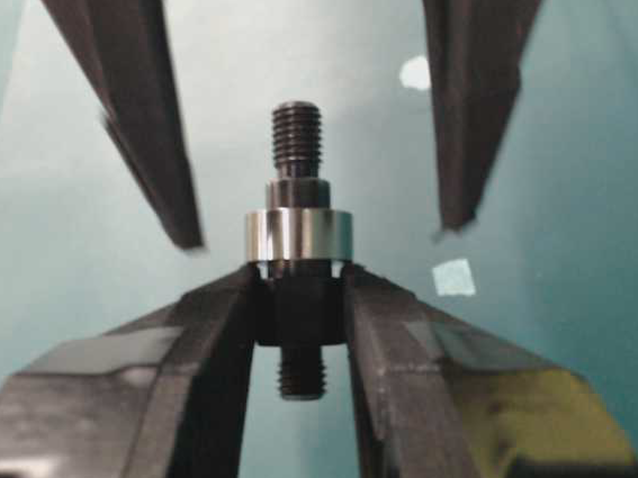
Question: How far is the washer at x=298, y=235 from where the picture was taken?
Answer: 0.156 m

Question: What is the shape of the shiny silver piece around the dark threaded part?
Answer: A short cylindrical ring.

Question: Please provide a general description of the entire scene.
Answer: A gripper's dark jaws hold a dark metal part with threaded ends and a shiny silver collar around it. Two other dark, blurred prongs extend from the top of the view. The background is a blue-green surface with a couple of small white patches.

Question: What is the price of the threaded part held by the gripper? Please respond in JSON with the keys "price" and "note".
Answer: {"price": null, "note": "The price cannot be determined from the photo."}

